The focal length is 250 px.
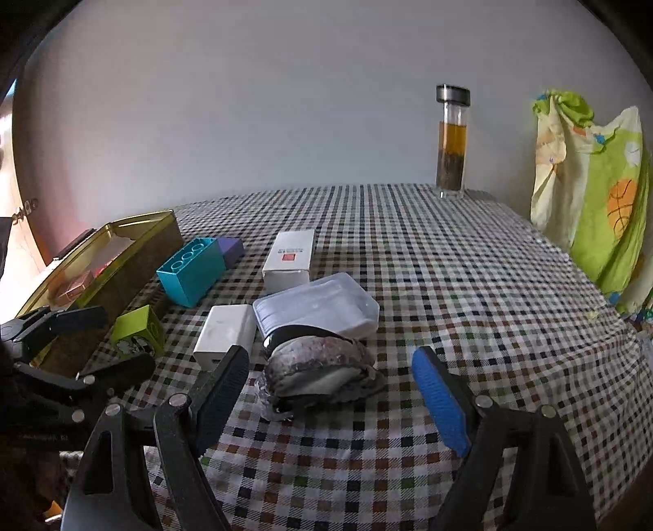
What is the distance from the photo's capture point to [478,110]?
32.2 cm

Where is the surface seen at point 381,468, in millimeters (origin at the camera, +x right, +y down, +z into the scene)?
(24, 87, 90)

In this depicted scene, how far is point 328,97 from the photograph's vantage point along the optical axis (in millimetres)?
337

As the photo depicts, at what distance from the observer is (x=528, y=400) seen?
10.1 centimetres

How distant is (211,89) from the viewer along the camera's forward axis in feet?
1.037

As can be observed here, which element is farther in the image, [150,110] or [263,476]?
[150,110]

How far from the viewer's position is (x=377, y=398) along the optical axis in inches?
4.79

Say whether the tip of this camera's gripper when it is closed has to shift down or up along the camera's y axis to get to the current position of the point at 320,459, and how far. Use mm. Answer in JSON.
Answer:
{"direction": "down", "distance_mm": 48}

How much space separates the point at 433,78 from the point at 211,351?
0.488 metres

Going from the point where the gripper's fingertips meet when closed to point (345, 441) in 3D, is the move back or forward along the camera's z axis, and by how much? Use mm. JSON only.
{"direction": "back", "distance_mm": 26}

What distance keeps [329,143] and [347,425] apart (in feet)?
1.368

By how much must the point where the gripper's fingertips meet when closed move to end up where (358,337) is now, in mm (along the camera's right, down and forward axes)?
(16, -2, 18)

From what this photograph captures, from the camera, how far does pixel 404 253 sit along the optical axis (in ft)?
0.773

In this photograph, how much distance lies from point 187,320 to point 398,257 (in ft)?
0.640

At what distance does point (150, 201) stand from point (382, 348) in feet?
1.881

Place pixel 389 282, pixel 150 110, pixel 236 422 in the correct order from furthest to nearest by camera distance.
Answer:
pixel 150 110, pixel 389 282, pixel 236 422

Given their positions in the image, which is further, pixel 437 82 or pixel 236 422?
pixel 437 82

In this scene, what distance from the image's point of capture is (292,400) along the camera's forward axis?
0.097m

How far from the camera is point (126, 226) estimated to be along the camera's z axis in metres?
0.299

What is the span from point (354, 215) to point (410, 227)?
2.99 inches

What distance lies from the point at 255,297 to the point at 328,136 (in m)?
0.326

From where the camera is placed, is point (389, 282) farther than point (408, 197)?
No

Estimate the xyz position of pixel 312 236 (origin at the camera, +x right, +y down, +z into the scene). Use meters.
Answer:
(-0.016, -0.040, 0.224)

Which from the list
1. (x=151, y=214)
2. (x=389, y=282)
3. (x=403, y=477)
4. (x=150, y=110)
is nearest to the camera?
(x=403, y=477)

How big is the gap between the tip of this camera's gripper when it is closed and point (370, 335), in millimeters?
38

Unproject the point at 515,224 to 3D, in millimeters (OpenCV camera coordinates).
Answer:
(276, -84, 293)

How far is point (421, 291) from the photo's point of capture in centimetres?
19.0
